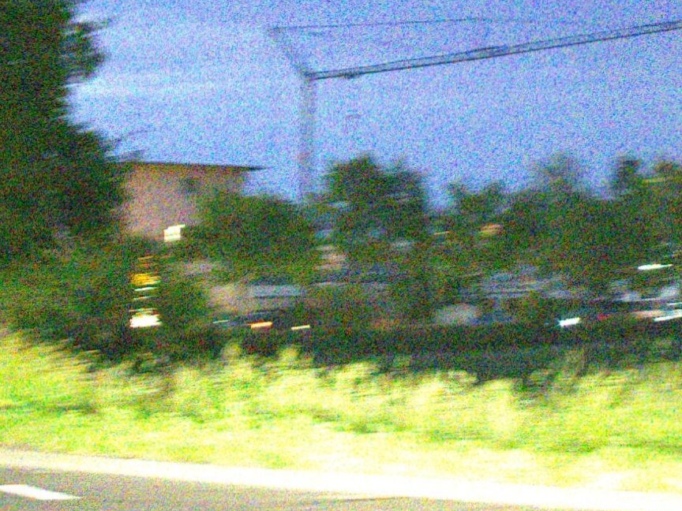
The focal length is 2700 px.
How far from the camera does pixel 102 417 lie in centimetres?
2279

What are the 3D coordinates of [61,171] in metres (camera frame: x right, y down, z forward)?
(-4.66, -1.39, 44.94)

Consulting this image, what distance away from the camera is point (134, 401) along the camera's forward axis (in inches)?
1007

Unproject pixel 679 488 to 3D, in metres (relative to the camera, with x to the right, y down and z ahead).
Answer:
(2.06, 1.41, 16.48)

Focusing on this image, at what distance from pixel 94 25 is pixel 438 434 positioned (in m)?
26.1

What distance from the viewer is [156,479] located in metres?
20.5

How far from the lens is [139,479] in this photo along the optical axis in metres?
20.5

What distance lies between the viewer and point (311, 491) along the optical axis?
18.9 m

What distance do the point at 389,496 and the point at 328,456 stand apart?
0.95 m

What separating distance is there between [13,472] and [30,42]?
21.0 metres

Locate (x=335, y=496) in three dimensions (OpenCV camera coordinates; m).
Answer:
(-0.03, 1.64, 18.49)

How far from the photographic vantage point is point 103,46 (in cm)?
4578

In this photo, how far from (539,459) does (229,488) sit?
2665mm

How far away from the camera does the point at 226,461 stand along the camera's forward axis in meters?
20.1

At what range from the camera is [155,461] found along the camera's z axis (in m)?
20.8

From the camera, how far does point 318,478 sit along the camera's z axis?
1891 cm

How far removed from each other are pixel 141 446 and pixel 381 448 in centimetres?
288

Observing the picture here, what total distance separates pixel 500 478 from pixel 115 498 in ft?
9.17
